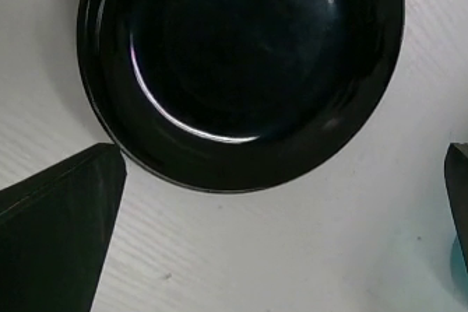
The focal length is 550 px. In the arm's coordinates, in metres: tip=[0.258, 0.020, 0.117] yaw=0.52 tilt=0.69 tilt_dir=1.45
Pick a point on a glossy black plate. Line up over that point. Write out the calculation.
Glossy black plate: at (240, 10)
Spot straight below the gripper: (185, 61)
Offset right in the image ~ 0.027 m
Offset up in the image ~ 0.018 m
Image right, in the arm's axes = (cos(yaw), sin(yaw)) = (cos(0.52), sin(0.52)) = (0.868, 0.497)
Image up, in the arm's axes = (-sin(yaw), cos(yaw)) = (-0.497, 0.868)
Move = offset right * image right + offset up * image up = 0.027 * (0.868, 0.497) + 0.018 * (-0.497, 0.868) = (0.014, 0.029) m
Goal = tip + move = (0.258, 0.020) + (0.014, 0.029) = (0.272, 0.049) m
Distance to move = sqrt(0.014**2 + 0.029**2) = 0.032 m
Lined up before the move (within 0.02 m)? 0.032 >= 0.02, so no
